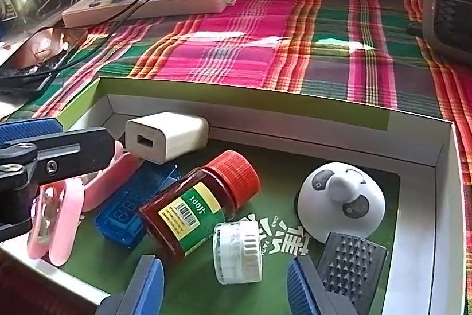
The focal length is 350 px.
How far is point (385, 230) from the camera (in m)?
0.16
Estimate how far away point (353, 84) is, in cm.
26.0
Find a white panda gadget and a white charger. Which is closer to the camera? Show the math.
White panda gadget: at (342, 202), depth: about 15.7 cm
White charger: at (166, 134), depth: about 18.7 cm
Depths: 15.7 < 18.7
Closer: white panda gadget
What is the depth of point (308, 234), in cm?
17.0
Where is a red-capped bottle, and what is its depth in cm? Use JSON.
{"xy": [199, 205], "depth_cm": 15.7}
